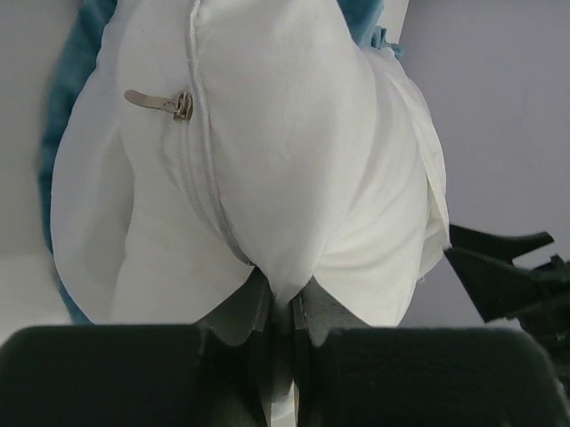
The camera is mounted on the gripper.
- camera-to-point at (x=44, y=84) distance: 20.7 cm.
- range the point at (x=558, y=291) to the point at (x=427, y=67): 69.0 cm.
- the point at (x=429, y=14) depth estimate: 83.3 cm.
